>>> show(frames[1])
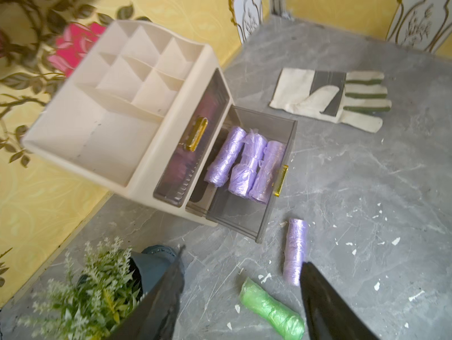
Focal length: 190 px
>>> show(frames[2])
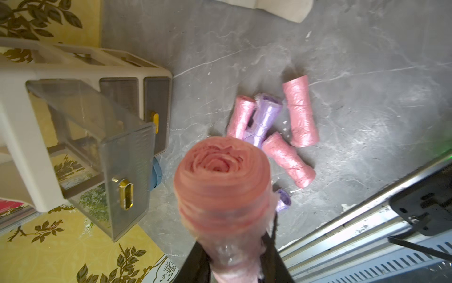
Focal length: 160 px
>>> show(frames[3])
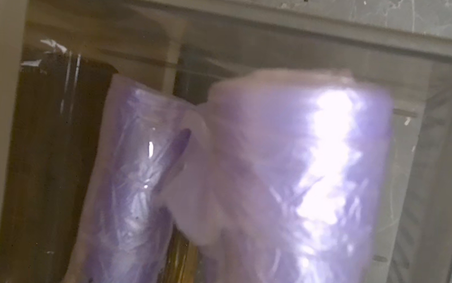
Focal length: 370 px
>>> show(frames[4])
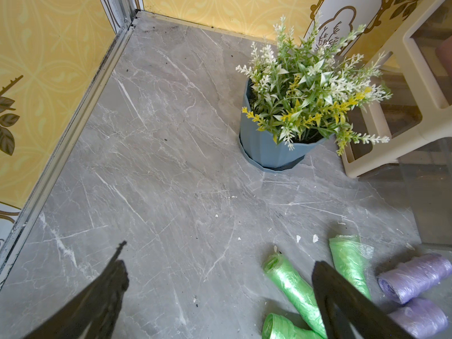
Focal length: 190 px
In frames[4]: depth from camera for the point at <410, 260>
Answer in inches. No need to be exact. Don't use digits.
thirteen inches

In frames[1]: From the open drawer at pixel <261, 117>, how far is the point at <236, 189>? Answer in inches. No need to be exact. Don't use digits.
five inches

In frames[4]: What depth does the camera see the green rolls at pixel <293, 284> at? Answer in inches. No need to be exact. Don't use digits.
eleven inches

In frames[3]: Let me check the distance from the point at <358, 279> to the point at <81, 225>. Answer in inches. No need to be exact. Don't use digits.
four inches

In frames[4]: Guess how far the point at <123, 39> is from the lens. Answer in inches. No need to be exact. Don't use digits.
seventeen inches

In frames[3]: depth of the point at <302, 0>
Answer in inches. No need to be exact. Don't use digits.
nine inches

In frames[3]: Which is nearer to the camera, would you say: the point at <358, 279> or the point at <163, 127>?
the point at <358, 279>

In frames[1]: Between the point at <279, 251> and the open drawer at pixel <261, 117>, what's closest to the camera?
the open drawer at pixel <261, 117>

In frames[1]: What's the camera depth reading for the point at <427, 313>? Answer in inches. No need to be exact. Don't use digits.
eleven inches

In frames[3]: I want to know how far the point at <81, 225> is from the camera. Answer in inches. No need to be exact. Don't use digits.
five inches

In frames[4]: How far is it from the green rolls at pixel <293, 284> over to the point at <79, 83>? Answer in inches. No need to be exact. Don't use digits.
twenty-one inches

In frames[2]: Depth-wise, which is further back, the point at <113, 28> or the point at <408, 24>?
the point at <113, 28>

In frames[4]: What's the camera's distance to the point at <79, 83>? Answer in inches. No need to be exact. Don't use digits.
fifteen inches

